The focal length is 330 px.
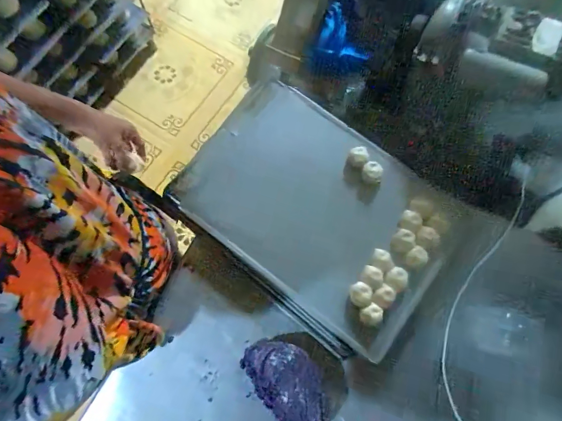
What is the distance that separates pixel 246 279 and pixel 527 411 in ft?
1.667

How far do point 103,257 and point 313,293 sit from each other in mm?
357

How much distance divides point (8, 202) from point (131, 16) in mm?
1536

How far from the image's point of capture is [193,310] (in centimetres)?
61.3

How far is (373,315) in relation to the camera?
558mm

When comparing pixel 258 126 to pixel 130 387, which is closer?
pixel 130 387

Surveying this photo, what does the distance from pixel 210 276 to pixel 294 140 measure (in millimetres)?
308

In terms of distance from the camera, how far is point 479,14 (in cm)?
56.2

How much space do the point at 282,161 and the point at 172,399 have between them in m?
0.466

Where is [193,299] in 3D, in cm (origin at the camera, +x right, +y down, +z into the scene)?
(-16.4, 16.6, 61.7)

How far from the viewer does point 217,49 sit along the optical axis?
164.2cm

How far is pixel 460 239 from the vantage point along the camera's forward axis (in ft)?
1.952

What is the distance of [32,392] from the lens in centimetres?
23.6

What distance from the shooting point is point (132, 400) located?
556mm

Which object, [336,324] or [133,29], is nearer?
[336,324]

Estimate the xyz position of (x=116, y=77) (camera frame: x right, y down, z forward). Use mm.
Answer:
(-703, -569, 1417)

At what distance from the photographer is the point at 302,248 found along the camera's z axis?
0.625m

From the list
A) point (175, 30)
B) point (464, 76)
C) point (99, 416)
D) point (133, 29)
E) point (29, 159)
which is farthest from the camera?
point (175, 30)

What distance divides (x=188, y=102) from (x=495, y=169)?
1.339 meters

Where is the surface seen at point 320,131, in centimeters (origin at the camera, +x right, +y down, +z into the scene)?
(7.8, -15.5, 65.1)

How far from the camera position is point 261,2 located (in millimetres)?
1730

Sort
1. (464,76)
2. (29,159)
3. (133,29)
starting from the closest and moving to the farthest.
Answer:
(29,159) < (464,76) < (133,29)

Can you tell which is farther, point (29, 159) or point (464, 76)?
point (464, 76)
